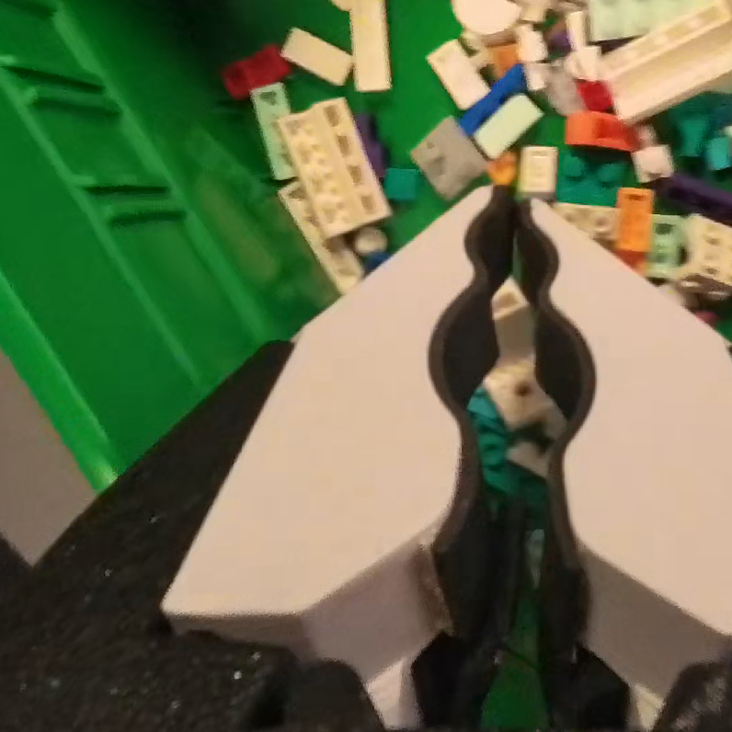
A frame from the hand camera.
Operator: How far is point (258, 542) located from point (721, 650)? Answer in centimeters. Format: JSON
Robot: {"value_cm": 4.3}
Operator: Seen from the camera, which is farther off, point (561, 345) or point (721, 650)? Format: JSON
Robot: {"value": "point (561, 345)"}
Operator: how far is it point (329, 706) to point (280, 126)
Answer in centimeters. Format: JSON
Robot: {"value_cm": 15.6}
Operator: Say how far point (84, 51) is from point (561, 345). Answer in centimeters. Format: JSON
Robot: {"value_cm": 11.8}
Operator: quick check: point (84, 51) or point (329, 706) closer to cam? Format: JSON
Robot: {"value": "point (329, 706)"}
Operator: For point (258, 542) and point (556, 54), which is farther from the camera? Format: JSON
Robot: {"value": "point (556, 54)"}
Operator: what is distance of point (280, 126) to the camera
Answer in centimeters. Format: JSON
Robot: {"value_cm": 19.0}
